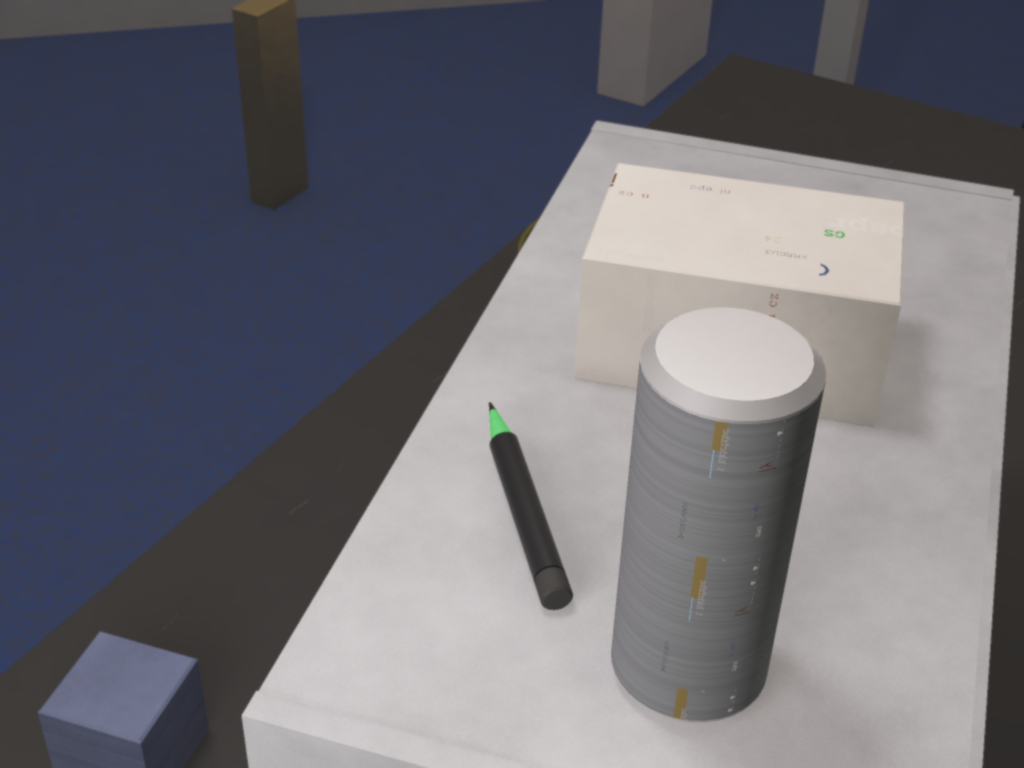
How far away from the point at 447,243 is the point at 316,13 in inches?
47.11

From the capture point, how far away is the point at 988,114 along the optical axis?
3444 millimetres

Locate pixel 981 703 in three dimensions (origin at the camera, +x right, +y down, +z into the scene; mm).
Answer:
(158, 107, 479)

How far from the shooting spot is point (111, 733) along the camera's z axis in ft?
2.19

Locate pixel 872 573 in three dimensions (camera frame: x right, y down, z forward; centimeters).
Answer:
(13.3, 7.0, 52.7)

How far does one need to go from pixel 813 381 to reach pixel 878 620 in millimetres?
146

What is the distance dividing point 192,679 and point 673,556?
1.183ft

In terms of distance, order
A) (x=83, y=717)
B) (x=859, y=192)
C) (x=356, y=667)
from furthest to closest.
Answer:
(x=859, y=192), (x=83, y=717), (x=356, y=667)

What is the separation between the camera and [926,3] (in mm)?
3985

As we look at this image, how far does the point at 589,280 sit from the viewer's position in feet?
1.92

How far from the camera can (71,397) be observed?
2482 millimetres

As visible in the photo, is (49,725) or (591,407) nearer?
(591,407)

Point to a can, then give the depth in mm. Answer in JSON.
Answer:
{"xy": [712, 508], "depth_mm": 408}

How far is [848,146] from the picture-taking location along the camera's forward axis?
1.27m

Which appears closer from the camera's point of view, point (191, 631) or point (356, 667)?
point (356, 667)

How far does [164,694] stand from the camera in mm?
686

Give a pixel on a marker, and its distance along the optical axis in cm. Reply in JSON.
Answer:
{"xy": [528, 516], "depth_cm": 53.0}

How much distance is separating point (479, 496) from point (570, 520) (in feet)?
0.12

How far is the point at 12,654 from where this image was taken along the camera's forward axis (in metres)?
2.02
